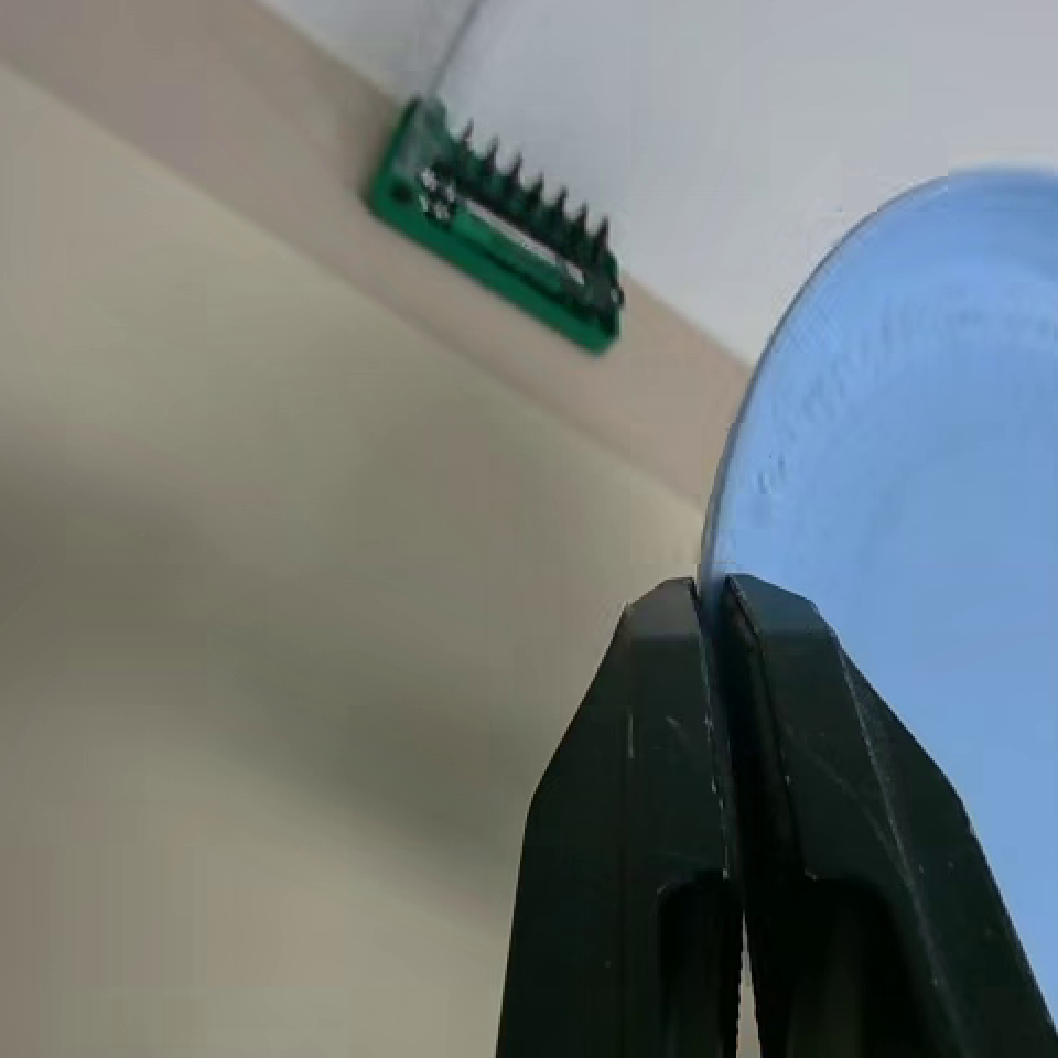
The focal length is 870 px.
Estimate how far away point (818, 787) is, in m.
0.065
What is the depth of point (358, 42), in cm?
47.0
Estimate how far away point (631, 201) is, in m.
0.524
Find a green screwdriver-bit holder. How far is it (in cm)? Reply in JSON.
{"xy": [503, 219], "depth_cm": 45.3}
